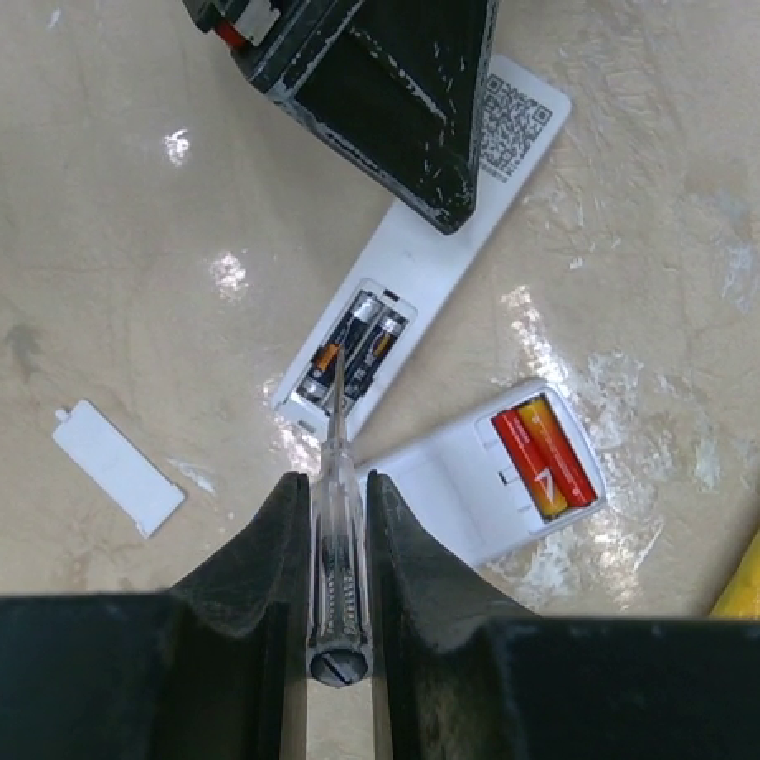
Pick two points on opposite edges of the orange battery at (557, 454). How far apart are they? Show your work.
Real size ≈ 4.3 cm
Endpoints: (529, 404), (586, 504)
Size in pixels = √((586 - 529)² + (504 - 404)²) = 115 px
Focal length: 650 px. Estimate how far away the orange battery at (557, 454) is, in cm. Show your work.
Depth = focal length · real size / size in pixels = 650 · 4.3 / 115 = 24.3 cm
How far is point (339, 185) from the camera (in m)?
0.252
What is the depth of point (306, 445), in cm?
26.6
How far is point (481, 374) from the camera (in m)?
0.253
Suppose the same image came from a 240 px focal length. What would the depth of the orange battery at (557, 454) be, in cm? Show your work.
Depth = focal length · real size / size in pixels = 240 · 4.3 / 115 = 9.0 cm
